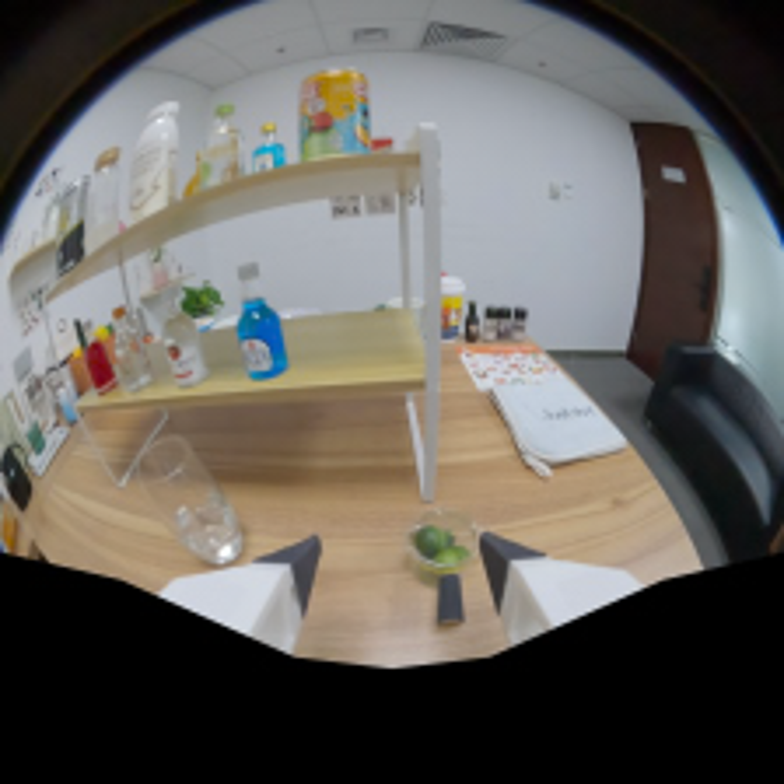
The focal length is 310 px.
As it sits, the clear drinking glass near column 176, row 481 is 0.135m tall.
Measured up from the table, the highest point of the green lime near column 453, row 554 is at 0.041m.
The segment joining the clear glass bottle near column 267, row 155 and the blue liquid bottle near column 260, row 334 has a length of 0.205m.
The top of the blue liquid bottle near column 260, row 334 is 0.249m above the table.
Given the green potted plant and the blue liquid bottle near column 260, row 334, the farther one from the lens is the green potted plant.
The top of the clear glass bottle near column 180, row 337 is 0.230m above the table.
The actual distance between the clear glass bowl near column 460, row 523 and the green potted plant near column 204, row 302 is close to 1.509m.
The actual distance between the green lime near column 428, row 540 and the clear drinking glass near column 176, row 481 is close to 0.212m.
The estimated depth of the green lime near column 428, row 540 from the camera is 0.238m.
